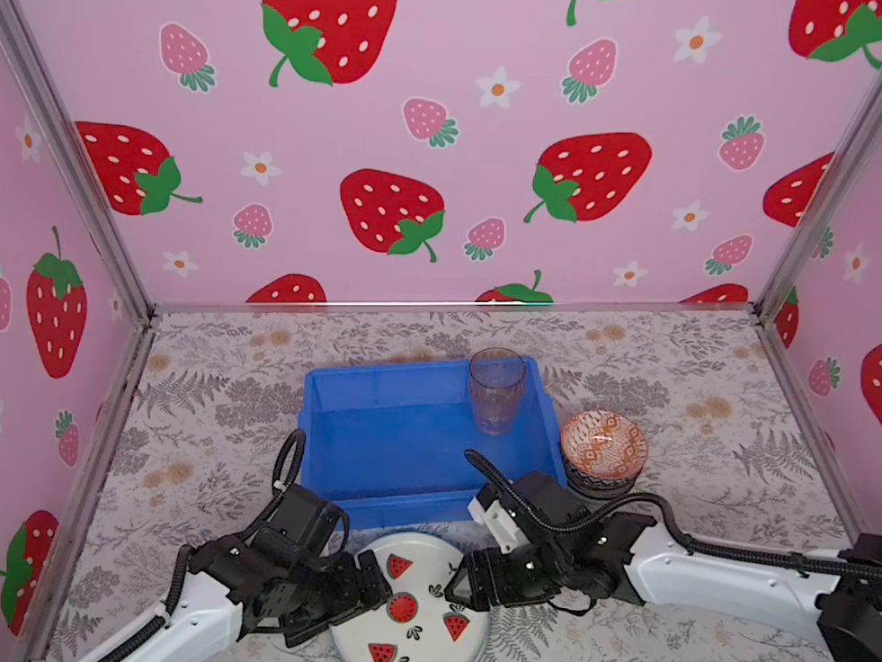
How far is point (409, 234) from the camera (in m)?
1.157
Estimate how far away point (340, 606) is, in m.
0.727
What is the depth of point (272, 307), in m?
1.277
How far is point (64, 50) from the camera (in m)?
0.900
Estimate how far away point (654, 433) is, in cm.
106.8
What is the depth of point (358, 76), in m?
0.940
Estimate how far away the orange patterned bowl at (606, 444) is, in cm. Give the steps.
True size ≈ 11.9 cm
Edge pixels: (562, 444), (649, 444)
Size in pixels = 649 − 562 = 87 px
Focal length ≈ 660 px
Distance from the camera = focal length × true size ÷ size in pixels = 660 × 11.9 ÷ 87 = 90.3 cm
